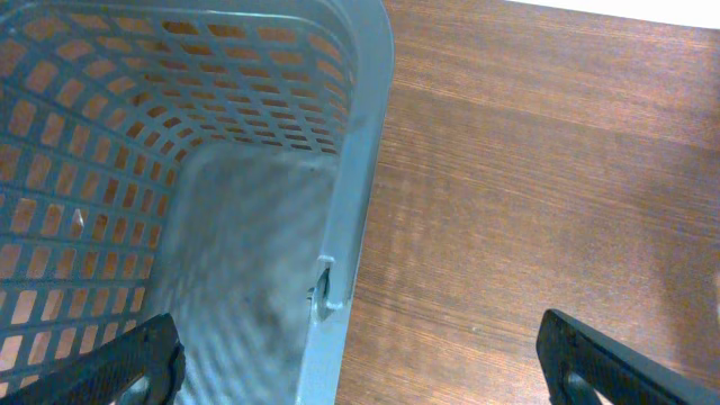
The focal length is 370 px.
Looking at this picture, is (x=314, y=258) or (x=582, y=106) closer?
(x=314, y=258)

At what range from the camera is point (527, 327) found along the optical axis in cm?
39.3

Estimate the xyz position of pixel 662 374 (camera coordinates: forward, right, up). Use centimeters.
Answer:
(6.5, 5.4, -3.1)

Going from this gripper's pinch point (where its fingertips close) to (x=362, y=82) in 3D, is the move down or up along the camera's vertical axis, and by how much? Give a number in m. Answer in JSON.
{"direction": "up", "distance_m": 0.086}

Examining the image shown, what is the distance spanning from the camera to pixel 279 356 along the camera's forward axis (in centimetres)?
38.2

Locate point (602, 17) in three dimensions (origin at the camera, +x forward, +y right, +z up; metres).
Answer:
(0.450, 0.300, 0.232)

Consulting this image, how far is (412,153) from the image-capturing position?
1.475ft

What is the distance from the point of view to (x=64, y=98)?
286mm

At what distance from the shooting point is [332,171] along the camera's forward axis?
41.6 cm

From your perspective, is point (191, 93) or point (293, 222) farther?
point (293, 222)

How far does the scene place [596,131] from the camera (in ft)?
1.392

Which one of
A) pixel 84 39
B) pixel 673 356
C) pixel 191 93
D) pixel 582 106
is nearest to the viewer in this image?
pixel 84 39

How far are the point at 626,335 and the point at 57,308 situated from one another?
547 mm

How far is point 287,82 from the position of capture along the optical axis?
0.280 metres

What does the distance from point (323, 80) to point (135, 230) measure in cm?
27.6

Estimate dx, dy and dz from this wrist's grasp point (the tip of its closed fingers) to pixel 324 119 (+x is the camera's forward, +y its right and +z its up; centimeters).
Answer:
(23.6, -3.3, 11.0)

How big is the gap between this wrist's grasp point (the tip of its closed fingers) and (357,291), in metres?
0.337

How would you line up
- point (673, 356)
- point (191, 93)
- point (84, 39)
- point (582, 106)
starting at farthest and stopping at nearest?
point (582, 106), point (673, 356), point (191, 93), point (84, 39)

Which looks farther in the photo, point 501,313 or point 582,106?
point 582,106

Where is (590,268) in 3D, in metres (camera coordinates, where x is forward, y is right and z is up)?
(0.396, 0.250, -0.071)

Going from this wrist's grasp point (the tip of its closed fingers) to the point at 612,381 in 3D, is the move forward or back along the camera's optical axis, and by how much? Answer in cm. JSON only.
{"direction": "back", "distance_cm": 2.7}

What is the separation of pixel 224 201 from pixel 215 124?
9.0 centimetres

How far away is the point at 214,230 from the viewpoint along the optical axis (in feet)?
1.372

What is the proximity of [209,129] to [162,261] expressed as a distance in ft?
0.519

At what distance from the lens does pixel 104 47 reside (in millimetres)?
275

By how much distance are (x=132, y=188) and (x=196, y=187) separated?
0.230ft

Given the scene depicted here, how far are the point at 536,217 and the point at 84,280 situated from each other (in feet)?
1.520
